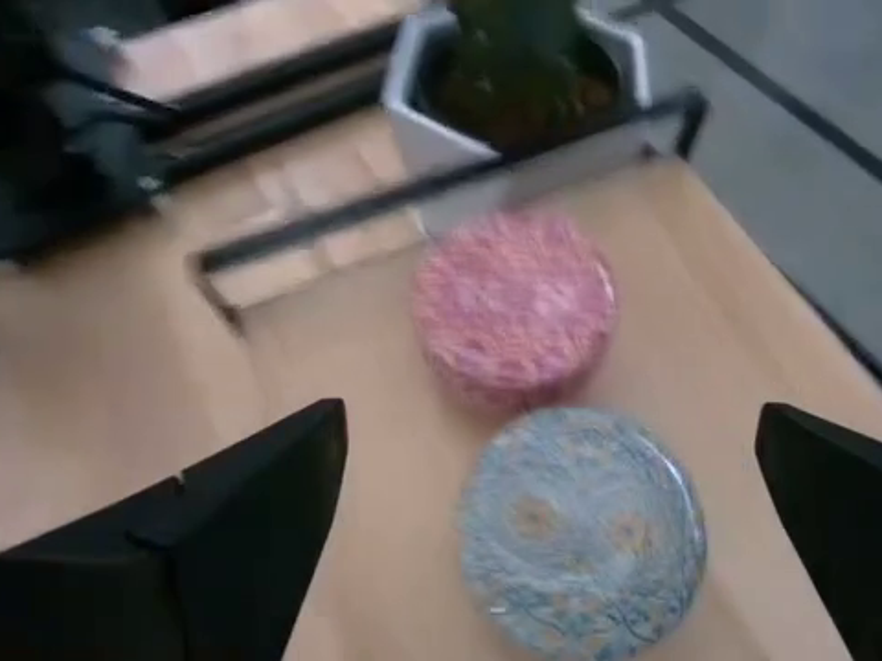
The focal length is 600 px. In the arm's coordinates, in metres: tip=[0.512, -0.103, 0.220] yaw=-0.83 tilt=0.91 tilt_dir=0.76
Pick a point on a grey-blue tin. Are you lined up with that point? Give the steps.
Grey-blue tin: at (583, 524)
Where the gripper would land, going straight down: (548, 493)
Offset right in the image ~ 0.008 m
Offset up in the image ~ -0.007 m
Image right, in the arm's axes = (cos(yaw), sin(yaw)) = (cos(-0.83), sin(-0.83)) = (0.675, -0.738)
Image up, in the arm's axes = (-sin(yaw), cos(yaw)) = (0.738, 0.675)
Move = offset right * image right + offset up * image up = 0.008 * (0.675, -0.738) + (-0.007) * (0.738, 0.675) = (0.000, -0.011) m
Goal = tip + move = (0.512, -0.103) + (0.000, -0.011) = (0.512, -0.114) m
Length of the move = sqrt(0.000**2 + (-0.011)**2) = 0.011 m
Lined up (within 0.02 m)? 0.011 < 0.02, so yes
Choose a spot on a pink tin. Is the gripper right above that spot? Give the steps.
Pink tin: at (515, 302)
Where the gripper would land, going straight down: (548, 493)
Offset right in the image ~ -0.008 m
Offset up in the image ~ 0.056 m
Image right, in the arm's axes = (cos(yaw), sin(yaw)) = (cos(-0.83), sin(-0.83)) = (0.675, -0.738)
Image up, in the arm's axes = (-sin(yaw), cos(yaw)) = (0.738, 0.675)
Move = offset right * image right + offset up * image up = -0.008 * (0.675, -0.738) + 0.056 * (0.738, 0.675) = (0.036, 0.044) m
Goal = tip + move = (0.512, -0.103) + (0.036, 0.044) = (0.548, -0.059) m
Length of the move = sqrt(0.036**2 + 0.044**2) = 0.057 m
Lined up (within 0.02 m)? 0.057 >= 0.02, so no
